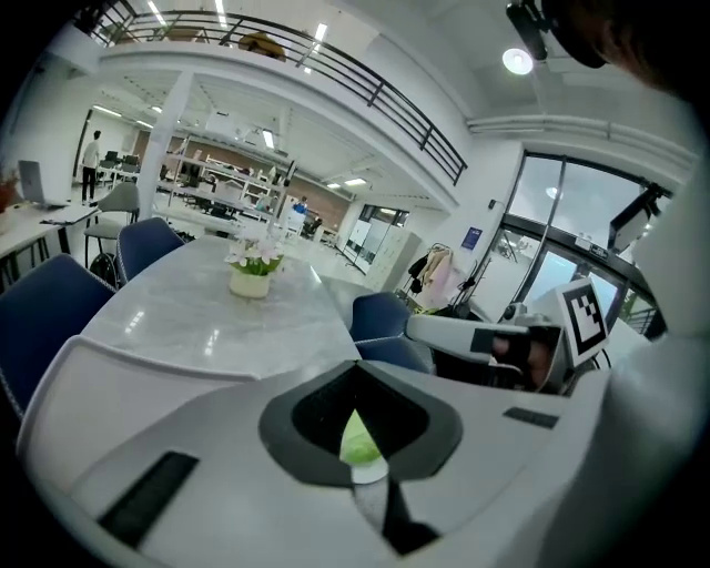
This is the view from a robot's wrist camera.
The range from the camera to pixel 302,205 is 5.03 m.
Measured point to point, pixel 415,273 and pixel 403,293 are 0.63 m apart.
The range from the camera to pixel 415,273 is 3.25 m.
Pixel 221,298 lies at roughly 0.41 m from the camera.
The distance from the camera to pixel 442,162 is 2.87 m.
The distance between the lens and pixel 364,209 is 5.75 m.
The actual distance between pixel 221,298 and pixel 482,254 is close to 3.60 m.
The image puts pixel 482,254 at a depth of 2.65 m.
